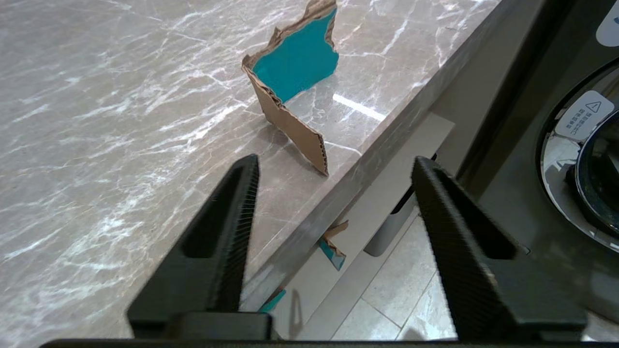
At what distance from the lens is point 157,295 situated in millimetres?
67

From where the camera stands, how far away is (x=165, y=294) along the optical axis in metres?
0.067

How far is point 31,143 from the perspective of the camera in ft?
0.698

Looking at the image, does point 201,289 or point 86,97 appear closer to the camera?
point 201,289

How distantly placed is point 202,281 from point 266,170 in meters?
0.108

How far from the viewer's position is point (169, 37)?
0.281 m

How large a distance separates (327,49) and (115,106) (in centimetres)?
15.7

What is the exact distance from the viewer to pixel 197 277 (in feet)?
0.234

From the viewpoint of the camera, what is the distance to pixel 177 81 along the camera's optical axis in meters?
0.239

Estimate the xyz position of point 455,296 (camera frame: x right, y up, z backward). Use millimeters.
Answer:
(41, -33, -87)

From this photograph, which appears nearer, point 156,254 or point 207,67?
point 156,254

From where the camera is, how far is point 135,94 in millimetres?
234

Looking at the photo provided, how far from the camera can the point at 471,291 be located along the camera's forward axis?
80 millimetres

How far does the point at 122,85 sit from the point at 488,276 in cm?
27.0

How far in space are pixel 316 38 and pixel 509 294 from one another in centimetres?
16.6

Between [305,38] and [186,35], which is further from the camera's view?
[186,35]

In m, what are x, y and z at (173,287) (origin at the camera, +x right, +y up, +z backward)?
(-0.030, -0.024, -0.069)
